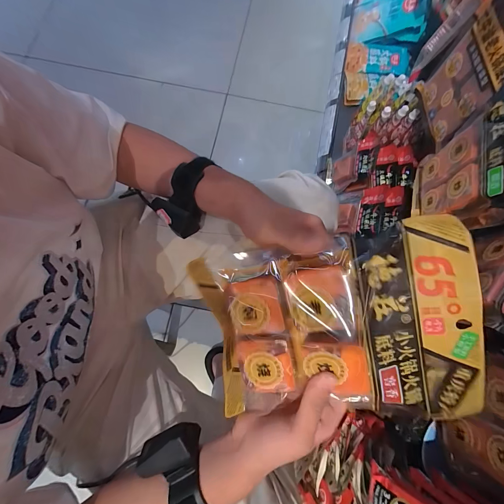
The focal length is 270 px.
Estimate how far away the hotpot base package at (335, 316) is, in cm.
25.2
